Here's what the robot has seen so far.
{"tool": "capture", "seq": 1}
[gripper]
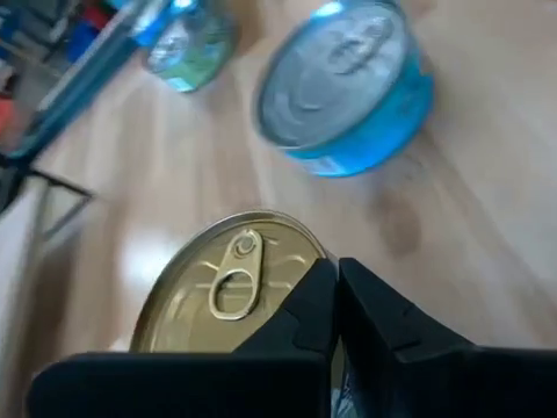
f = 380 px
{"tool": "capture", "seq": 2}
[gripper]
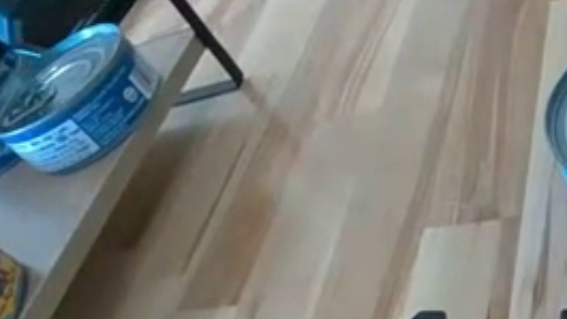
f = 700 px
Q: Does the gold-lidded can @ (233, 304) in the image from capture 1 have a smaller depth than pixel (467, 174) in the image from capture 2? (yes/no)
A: Yes.
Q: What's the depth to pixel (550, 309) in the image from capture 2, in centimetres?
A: 22.4 cm.
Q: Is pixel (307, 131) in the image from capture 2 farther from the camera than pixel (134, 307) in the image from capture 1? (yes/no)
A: Yes.
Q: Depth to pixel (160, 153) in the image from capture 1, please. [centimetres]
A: 32.4 cm.
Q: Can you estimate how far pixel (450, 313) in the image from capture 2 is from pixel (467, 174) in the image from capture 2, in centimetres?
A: 7.2 cm.
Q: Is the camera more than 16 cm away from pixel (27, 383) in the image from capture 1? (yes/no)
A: Yes.
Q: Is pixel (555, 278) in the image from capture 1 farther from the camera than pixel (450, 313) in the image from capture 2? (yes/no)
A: No.
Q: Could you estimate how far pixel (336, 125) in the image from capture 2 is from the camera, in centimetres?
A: 37.7 cm.
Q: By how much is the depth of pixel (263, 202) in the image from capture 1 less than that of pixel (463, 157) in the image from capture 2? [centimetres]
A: 9.1 cm.
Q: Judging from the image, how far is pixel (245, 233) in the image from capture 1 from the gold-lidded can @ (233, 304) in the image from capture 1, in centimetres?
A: 2.6 cm.
